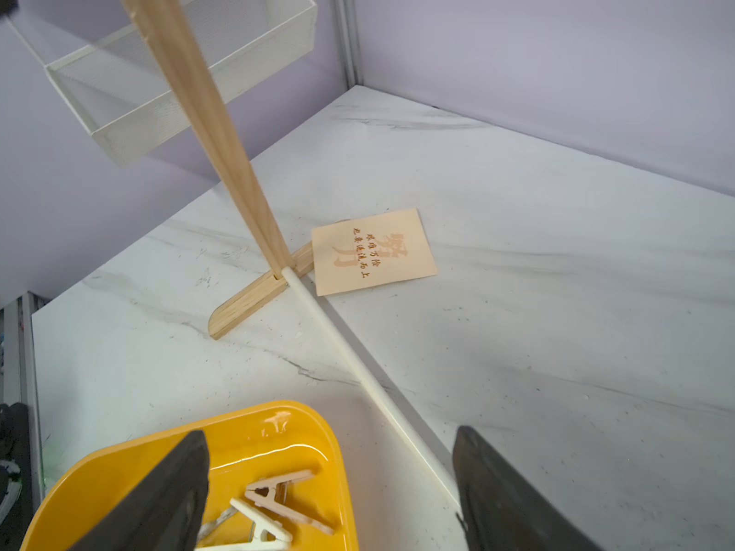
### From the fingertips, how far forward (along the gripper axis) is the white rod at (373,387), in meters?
0.141 m

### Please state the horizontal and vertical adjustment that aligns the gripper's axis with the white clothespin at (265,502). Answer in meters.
left 0.050 m; down 0.180 m

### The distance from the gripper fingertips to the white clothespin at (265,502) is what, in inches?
8.0 in

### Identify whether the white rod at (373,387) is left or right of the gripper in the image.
right

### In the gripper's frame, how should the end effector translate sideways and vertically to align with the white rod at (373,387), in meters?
right 0.040 m; down 0.124 m

